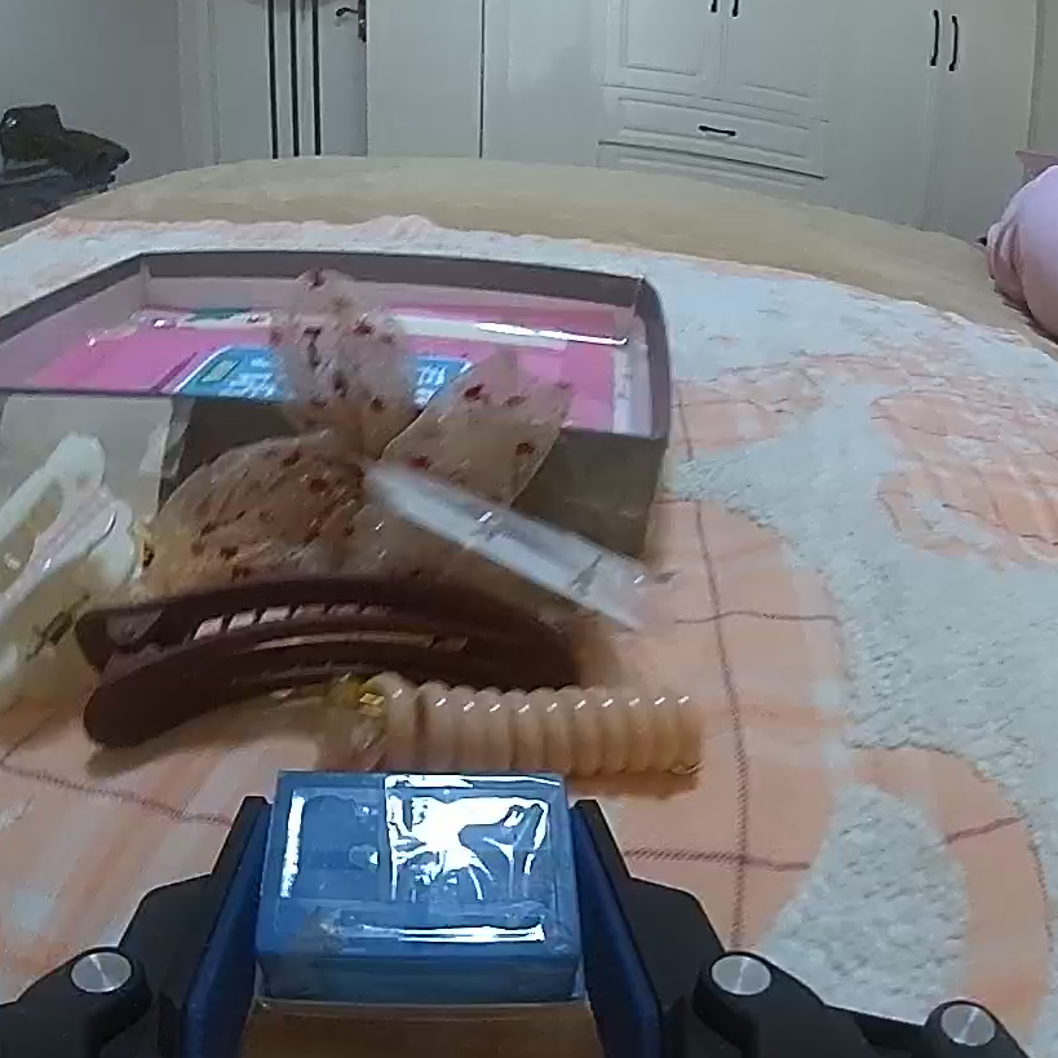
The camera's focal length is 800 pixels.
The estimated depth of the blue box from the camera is 9.7 cm.
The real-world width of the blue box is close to 4.0 cm.
